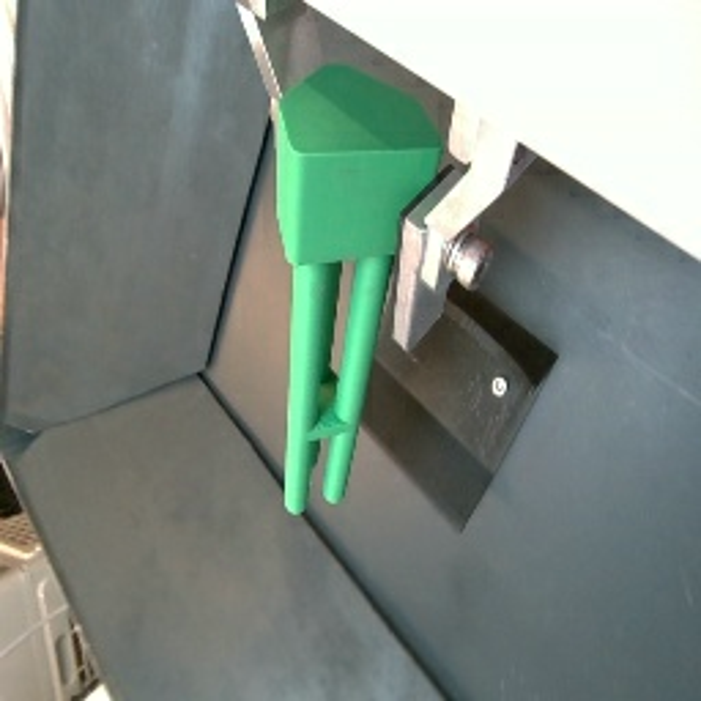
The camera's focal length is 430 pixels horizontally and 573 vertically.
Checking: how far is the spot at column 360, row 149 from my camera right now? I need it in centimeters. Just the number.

11

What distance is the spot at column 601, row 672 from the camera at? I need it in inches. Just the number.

11

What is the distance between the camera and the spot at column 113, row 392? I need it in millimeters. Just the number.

486

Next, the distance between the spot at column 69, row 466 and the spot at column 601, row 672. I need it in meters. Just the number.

0.52

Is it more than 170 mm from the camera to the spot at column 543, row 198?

yes

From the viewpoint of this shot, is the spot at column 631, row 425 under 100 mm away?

no

